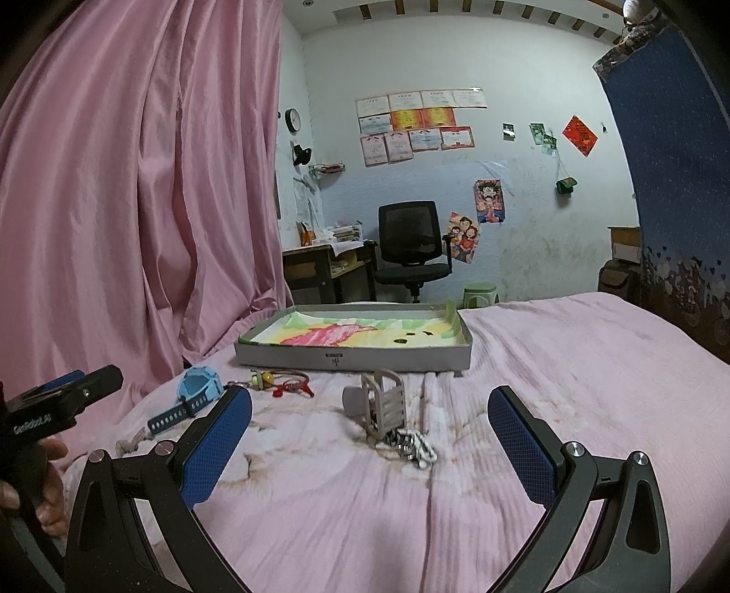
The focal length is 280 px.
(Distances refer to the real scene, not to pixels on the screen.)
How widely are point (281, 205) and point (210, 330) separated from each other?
1075 mm

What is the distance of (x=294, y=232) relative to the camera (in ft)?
5.79

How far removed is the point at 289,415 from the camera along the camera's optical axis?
9.68 inches

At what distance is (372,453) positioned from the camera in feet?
0.70

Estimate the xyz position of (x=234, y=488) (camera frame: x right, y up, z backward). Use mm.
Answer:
(-94, -129, -151)

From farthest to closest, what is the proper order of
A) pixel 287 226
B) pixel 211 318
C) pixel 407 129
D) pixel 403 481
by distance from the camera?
pixel 407 129
pixel 287 226
pixel 211 318
pixel 403 481

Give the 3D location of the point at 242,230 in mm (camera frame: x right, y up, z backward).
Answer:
(-491, 304, -998)

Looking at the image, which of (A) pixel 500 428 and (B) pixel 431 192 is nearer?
(A) pixel 500 428

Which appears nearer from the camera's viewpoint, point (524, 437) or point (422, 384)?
point (524, 437)

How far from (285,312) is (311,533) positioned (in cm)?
50.4

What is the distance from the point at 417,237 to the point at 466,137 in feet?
3.38

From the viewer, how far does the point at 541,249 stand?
79.64 inches

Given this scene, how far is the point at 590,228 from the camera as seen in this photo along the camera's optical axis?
1.86 meters

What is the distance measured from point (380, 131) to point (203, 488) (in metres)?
2.55

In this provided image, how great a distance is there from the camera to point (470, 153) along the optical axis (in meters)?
1.97

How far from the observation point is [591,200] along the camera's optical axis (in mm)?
1793

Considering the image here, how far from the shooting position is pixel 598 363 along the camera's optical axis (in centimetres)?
27.9

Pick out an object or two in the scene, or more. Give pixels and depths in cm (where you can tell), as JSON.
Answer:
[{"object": "shallow grey box", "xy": [351, 356], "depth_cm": 36.1}, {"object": "red-and-green cord bracelet", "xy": [285, 386]}, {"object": "blue watch", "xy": [199, 388], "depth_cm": 27.3}, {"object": "grey hair clip", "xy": [381, 404], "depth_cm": 23.0}, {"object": "desk", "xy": [320, 264], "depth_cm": 121.5}, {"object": "black office chair", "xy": [411, 250], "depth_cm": 204.4}]
